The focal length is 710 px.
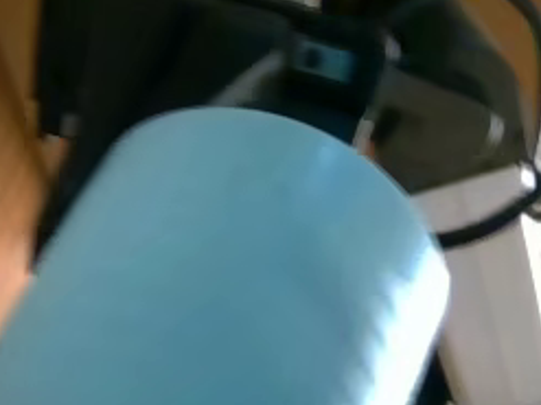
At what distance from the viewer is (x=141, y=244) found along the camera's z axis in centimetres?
10.6

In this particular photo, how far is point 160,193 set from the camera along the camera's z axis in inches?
4.46

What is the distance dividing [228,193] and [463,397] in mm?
340

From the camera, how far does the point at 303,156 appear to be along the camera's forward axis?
12.0 cm

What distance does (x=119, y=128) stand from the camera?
0.15m

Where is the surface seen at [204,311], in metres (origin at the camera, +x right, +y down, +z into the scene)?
(-0.009, 0.015, 0.099)

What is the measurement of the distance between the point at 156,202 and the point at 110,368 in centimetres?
3.1

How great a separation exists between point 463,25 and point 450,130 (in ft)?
0.14

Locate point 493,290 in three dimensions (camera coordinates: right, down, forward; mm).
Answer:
(106, 43, 373)

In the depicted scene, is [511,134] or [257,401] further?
[511,134]

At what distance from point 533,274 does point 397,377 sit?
0.28 metres

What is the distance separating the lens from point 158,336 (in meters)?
0.10

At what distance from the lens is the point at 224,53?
0.556ft

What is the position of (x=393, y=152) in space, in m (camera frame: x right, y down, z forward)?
(0.045, -0.019, 0.285)

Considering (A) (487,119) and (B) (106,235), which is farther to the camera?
(A) (487,119)

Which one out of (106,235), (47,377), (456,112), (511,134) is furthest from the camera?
(511,134)

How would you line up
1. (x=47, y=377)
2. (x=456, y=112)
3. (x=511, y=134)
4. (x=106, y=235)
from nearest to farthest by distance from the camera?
(x=47, y=377) → (x=106, y=235) → (x=456, y=112) → (x=511, y=134)

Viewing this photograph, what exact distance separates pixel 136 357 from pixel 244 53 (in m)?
0.10

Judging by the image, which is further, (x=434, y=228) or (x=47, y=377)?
(x=434, y=228)

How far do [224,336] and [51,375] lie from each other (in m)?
0.02

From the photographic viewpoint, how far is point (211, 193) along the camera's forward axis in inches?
4.43

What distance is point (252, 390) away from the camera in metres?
0.09

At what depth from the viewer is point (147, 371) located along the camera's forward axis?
9.1 cm
